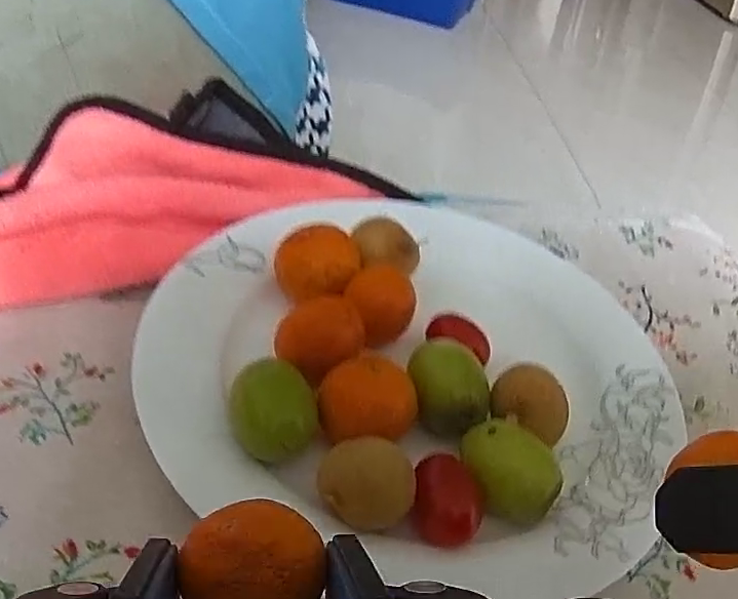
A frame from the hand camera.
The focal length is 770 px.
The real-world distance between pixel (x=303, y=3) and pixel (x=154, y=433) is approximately 24.5 cm.
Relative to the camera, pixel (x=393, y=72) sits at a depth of 145.6 cm.
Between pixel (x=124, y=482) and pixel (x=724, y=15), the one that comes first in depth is pixel (x=124, y=482).
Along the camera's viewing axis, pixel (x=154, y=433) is 22.9 cm out.
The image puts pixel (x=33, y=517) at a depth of 21.0 cm.
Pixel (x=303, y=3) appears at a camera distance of 37.4 cm.
